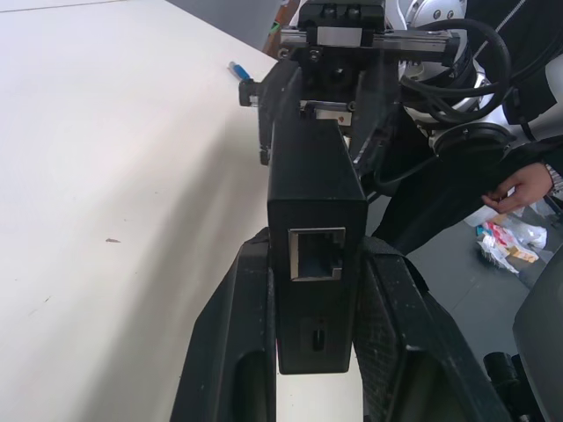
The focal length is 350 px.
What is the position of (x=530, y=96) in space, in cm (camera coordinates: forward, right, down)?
(27.3, 19.9, -9.3)

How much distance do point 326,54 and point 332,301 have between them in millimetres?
130

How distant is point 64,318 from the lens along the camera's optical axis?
0.517 ft

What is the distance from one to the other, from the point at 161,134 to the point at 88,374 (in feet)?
0.660

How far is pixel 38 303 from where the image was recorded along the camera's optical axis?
6.18 inches

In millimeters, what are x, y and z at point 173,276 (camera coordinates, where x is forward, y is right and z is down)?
(201, -63, 37)

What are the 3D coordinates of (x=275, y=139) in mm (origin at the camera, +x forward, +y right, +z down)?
(97, -2, -20)

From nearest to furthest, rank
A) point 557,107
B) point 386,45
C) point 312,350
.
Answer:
point 312,350
point 386,45
point 557,107

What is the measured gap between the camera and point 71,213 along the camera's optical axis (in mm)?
200

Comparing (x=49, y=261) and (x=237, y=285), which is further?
(x=49, y=261)

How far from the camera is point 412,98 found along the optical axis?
283mm

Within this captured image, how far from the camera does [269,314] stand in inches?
2.51

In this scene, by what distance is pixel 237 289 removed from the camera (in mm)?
67

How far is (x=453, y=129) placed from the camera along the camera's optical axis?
303 mm

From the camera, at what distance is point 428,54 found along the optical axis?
6.12 inches

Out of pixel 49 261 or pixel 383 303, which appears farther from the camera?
pixel 49 261

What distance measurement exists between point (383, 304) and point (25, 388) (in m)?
0.146

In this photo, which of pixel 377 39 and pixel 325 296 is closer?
pixel 325 296

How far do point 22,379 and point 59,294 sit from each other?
1.55 inches

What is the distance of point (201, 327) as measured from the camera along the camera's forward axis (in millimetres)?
64

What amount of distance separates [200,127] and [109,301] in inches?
7.97

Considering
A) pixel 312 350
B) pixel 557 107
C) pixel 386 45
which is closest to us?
pixel 312 350

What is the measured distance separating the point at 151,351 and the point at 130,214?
91 mm
